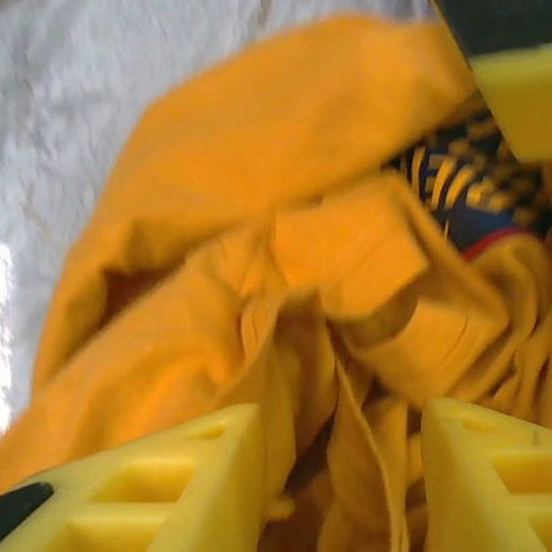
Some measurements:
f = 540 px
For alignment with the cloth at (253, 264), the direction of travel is left.
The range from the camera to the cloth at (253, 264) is 17.0 centimetres.
